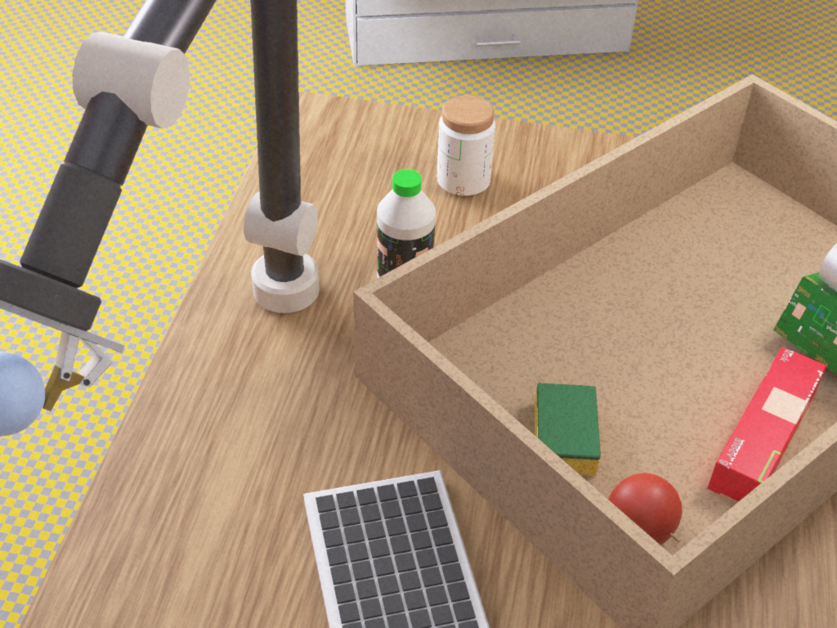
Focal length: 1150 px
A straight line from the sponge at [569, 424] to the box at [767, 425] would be 186 millimetres long.
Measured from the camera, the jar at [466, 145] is 1330 millimetres away.
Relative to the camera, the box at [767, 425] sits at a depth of 1088 millimetres.
